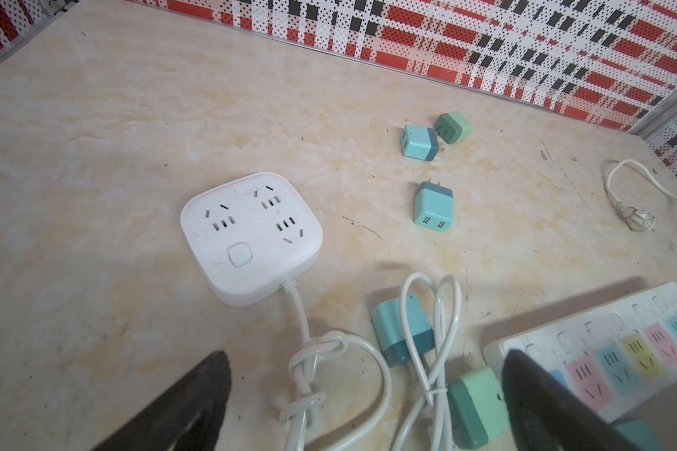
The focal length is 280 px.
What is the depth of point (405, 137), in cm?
38.4
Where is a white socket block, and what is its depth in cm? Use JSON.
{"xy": [253, 232], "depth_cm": 23.3}
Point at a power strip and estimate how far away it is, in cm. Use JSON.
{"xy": [624, 348], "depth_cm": 27.3}
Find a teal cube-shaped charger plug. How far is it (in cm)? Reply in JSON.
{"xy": [433, 209], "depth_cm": 31.4}
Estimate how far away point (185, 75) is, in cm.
36.1
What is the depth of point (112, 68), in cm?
33.3
